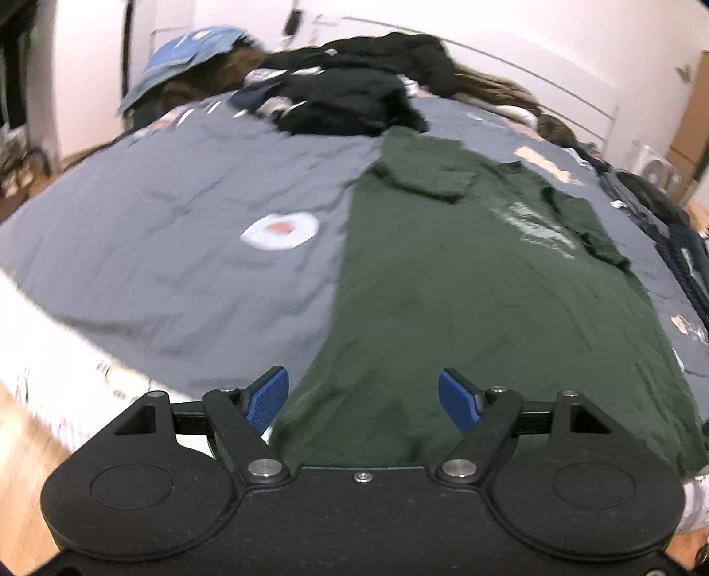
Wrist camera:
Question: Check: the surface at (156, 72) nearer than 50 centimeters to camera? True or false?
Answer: false

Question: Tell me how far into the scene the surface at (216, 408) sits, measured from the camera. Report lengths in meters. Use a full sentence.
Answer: The camera sees the surface at (216, 408) at a depth of 0.087 meters.

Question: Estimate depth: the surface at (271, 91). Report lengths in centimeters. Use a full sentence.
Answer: The z-distance from the camera to the surface at (271, 91) is 51.9 centimeters.

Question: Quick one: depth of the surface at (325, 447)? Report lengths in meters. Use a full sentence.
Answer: The camera sees the surface at (325, 447) at a depth of 0.177 meters.

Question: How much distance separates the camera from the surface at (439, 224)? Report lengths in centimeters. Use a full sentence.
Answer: The z-distance from the camera to the surface at (439, 224) is 36.2 centimeters.

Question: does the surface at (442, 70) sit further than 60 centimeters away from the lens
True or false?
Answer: true

